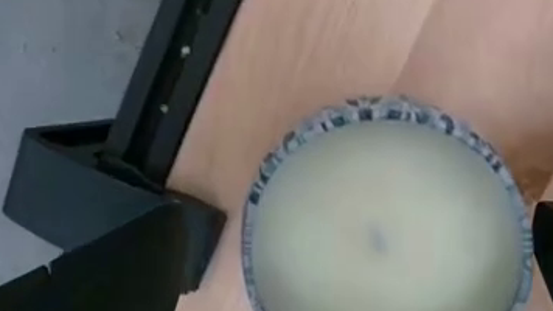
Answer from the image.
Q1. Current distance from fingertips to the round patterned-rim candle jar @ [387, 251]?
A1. 0.9 cm away.

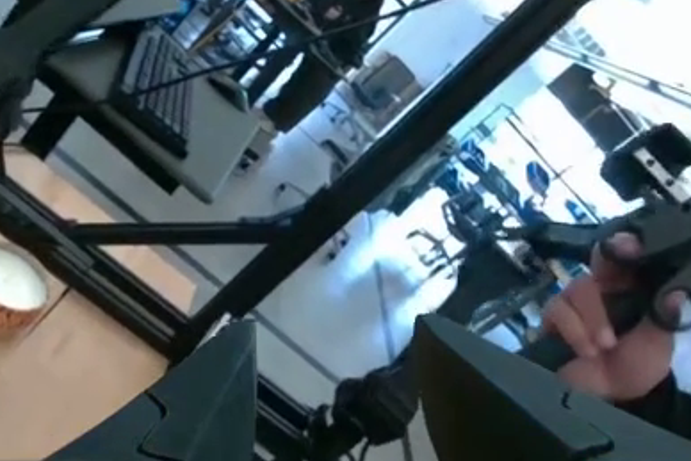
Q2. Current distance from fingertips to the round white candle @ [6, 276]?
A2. 32.5 cm away.

